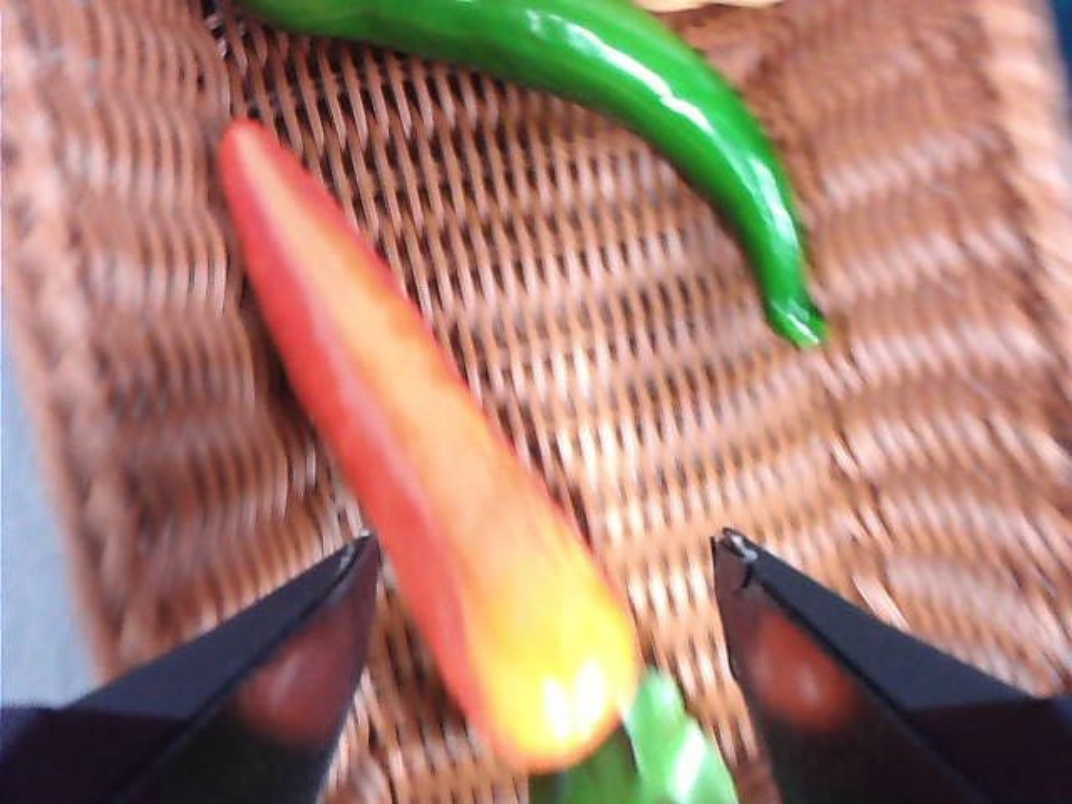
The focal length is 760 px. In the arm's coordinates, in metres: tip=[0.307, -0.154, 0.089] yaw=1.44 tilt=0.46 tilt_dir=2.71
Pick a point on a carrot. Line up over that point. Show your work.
Carrot: pixel (421, 471)
Where the gripper would land: (538, 567)
Error right in the picture ≈ -0.022 m
Error up in the picture ≈ 0.018 m
Picture right, in the arm's axes = (cos(yaw), sin(yaw)) = (cos(1.44), sin(1.44)) = (0.130, 0.991)
Picture up, in the arm's axes = (-sin(yaw), cos(yaw)) = (-0.991, 0.130)
Move = error right × picture right + error up × picture up = -0.022 × (0.130, 0.991) + 0.018 × (-0.991, 0.130) = (-0.021, -0.019) m
New position = tip + move = (0.307, -0.154) + (-0.021, -0.019) = (0.286, -0.173) m
Length of the move = √((-0.021)² + (-0.019)²) = 0.028 m
Lined up to begin with (within 0.02 m)? 0.028 ≥ 0.02, so no
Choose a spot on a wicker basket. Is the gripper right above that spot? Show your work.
Wicker basket: pixel (938, 335)
Where the gripper would land: (538, 567)
Error right in the picture ≈ 0.094 m
Error up in the picture ≈ 0.049 m
Picture right, in the arm's axes = (cos(yaw), sin(yaw)) = (cos(1.44), sin(1.44)) = (0.130, 0.991)
Picture up, in the arm's axes = (-sin(yaw), cos(yaw)) = (-0.991, 0.130)
Move = error right × picture right + error up × picture up = 0.094 × (0.130, 0.991) + 0.049 × (-0.991, 0.130) = (-0.036, 0.100) m
New position = tip + move = (0.307, -0.154) + (-0.036, 0.100) = (0.271, -0.054) m
Length of the move = √((-0.036)² + 0.100²) = 0.106 m
Lined up (within 0.02 m)? 0.106 ≥ 0.02, so no
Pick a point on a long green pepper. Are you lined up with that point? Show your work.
Long green pepper: pixel (637, 86)
Where the gripper would land: (538, 567)
Error right in the picture ≈ 0.027 m
Error up in the picture ≈ 0.107 m
Picture right, in the arm's axes = (cos(yaw), sin(yaw)) = (cos(1.44), sin(1.44)) = (0.130, 0.991)
Picture up, in the arm's axes = (-sin(yaw), cos(yaw)) = (-0.991, 0.130)
Move = error right × picture right + error up × picture up = 0.027 × (0.130, 0.991) + 0.107 × (-0.991, 0.130) = (-0.103, 0.041) m
New position = tip + move = (0.307, -0.154) + (-0.103, 0.041) = (0.204, -0.113) m
Length of the move = √((-0.103)² + 0.041²) = 0.111 m
Lined up (within 0.02 m)? 0.111 ≥ 0.02, so no
